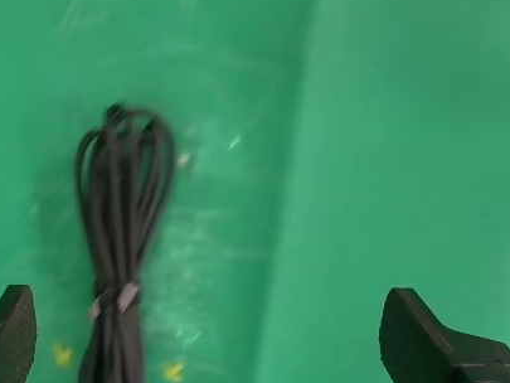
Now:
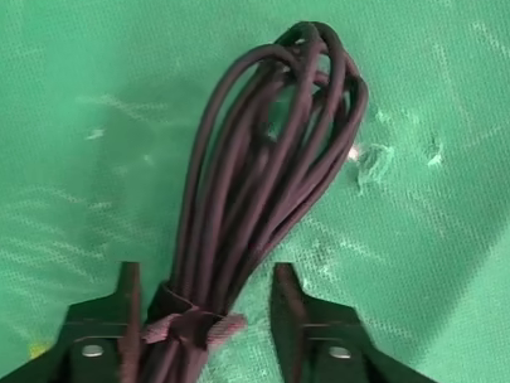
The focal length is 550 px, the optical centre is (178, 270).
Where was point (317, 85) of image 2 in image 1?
[138, 134]
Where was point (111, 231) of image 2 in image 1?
[65, 259]
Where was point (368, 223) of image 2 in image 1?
[209, 196]
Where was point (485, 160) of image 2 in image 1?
[263, 130]
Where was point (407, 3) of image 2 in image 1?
[174, 62]
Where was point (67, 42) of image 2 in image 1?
out of view
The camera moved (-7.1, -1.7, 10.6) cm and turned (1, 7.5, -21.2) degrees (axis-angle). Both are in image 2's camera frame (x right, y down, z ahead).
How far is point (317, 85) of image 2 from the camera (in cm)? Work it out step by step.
Match in image 1: (138, 134)
Lens distortion: small
With the camera's turn undone = (138, 134) rotated by (-1, -7.5, 21.2) degrees = (118, 124)
Shift in x = 118 - 317 = -199 px
Pixels from centre = 118 - 178 = -60 px
Depth = (focal length × move right - pixels from centre × move ahead) / shift = (550 × (-7.1) - (-60) × 10.6) / (-199) = (-3905 - (-636)) / (-199) = -3269 / (-199) = 16.4 cm
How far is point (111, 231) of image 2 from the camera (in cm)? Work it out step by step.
Match in image 1: (65, 259)
Lens distortion: small
With the camera's turn undone = (65, 259) rotated by (-1, -7.5, 21.2) degrees = (0, 213)
Shift in x = 0 - 111 = -111 px
Pixels from centre = 0 - 178 = -178 px
Depth = (focal length × move right - pixels from centre × move ahead) / shift = (550 × (-7.1) - (-178) × 10.6) / (-111) = (-3905 - (-1886.8)) / (-111) = -2018.2 / (-111) = 18.2 cm
